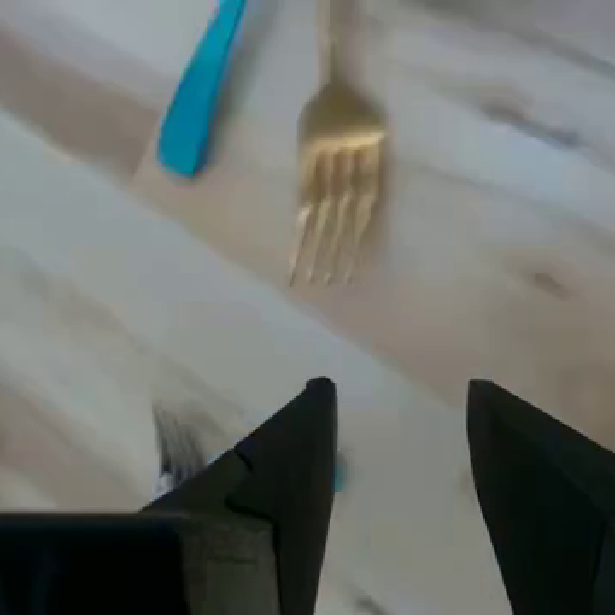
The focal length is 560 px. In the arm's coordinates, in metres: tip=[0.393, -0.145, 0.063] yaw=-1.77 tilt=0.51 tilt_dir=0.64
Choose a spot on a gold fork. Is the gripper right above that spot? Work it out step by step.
Gold fork: at (340, 146)
Where the gripper would land: (468, 368)
Error right in the picture ≈ -0.039 m
Error up in the picture ≈ 0.068 m
Picture right, in the arm's axes = (cos(yaw), sin(yaw)) = (cos(-1.77), sin(-1.77)) = (-0.198, -0.980)
Picture up, in the arm's axes = (-sin(yaw), cos(yaw)) = (0.980, -0.198)
Move = error right × picture right + error up × picture up = -0.039 × (-0.198, -0.980) + 0.068 × (0.980, -0.198) = (0.074, 0.025) m
Target = tip + move = (0.393, -0.145) + (0.074, 0.025) = (0.467, -0.120) m
Distance to move = √(0.074² + 0.025²) = 0.078 m
Lined up (within 0.02 m)? 0.078 ≥ 0.02, so no
